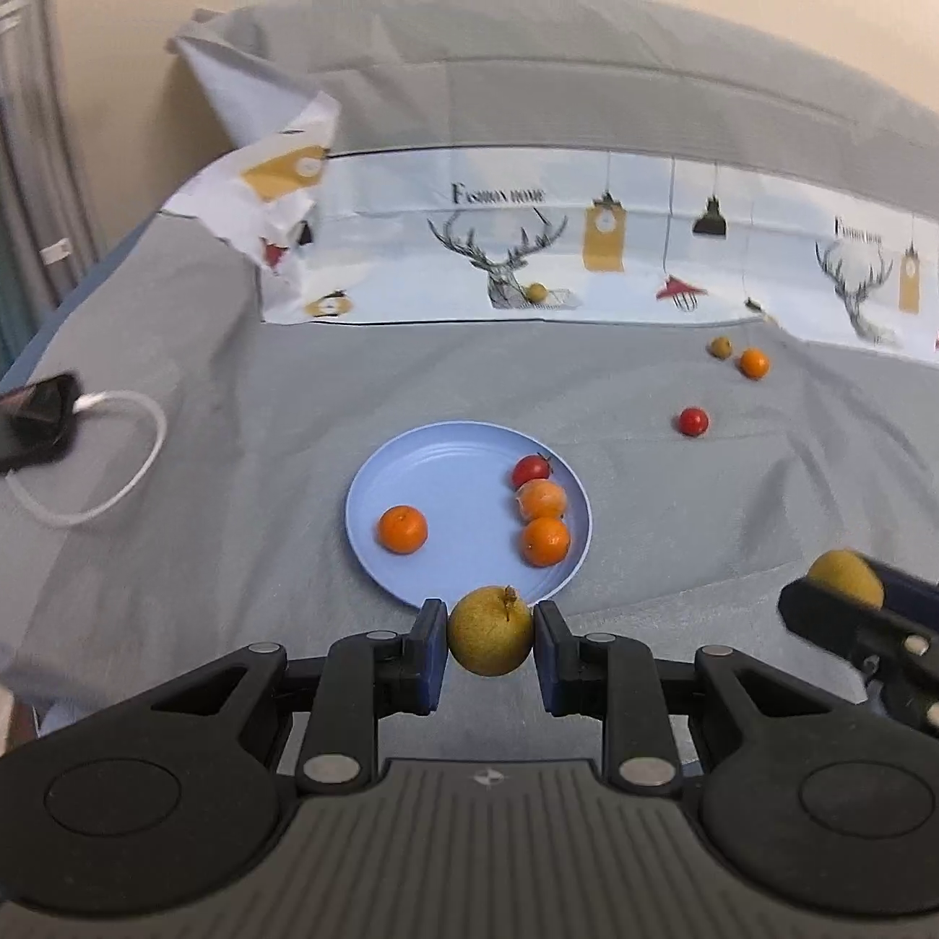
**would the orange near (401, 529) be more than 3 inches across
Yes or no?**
no

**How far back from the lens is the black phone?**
Looks like 9.8 inches.

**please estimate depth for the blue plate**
That's 18.5 inches.

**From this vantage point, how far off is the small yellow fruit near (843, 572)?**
Its depth is about 5.5 inches.

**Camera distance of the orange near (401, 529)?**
Somewhere near 15.7 inches.

